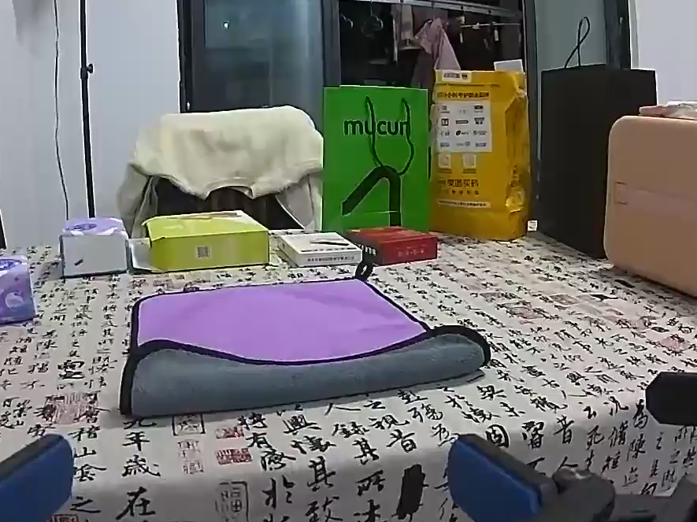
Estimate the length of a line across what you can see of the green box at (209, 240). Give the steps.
Actual size ~ 17.2 cm
Edges: (148, 245), (269, 236)
Size in pixels = sqrt((269 - 148)**2 + (245 - 236)**2) = 121 px
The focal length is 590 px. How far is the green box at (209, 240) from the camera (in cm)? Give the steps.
Distance = focal length * actual size / size in pixels = 590 * 17.2 / 121 = 83.9 cm
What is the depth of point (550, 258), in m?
0.858
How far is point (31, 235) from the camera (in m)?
1.878
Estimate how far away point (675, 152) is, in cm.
60.9
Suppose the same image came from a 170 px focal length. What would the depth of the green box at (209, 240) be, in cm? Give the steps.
Distance = focal length * actual size / size in pixels = 170 * 17.2 / 121 = 24.2 cm
